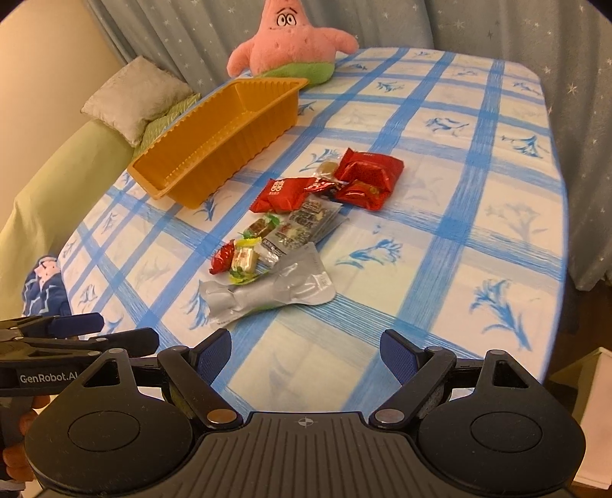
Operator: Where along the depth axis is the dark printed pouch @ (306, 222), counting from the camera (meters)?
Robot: It's 0.257 meters away.
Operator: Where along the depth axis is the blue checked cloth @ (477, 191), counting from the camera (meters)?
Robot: It's 0.240 meters away.
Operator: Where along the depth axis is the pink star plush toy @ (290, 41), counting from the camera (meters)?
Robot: It's 0.385 meters away.
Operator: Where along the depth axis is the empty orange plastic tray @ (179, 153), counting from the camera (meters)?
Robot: It's 0.454 meters away.
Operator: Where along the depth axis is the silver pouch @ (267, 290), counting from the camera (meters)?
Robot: It's 0.228 meters away.
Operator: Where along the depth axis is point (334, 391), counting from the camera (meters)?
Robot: It's 0.187 meters away.
